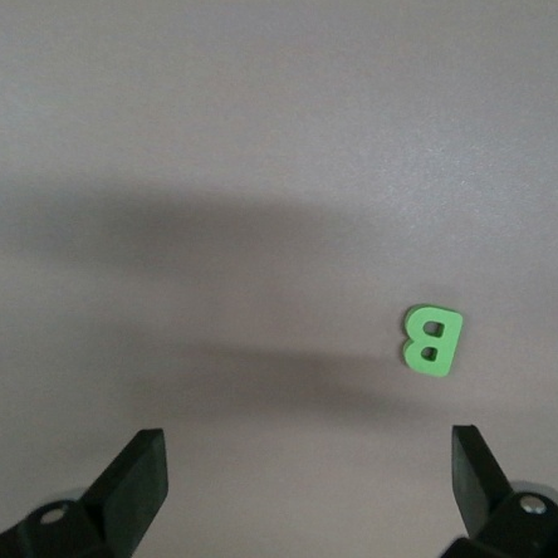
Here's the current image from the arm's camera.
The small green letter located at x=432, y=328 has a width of 2.4 centimeters.
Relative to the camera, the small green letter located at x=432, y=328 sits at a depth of 22.7 centimeters.
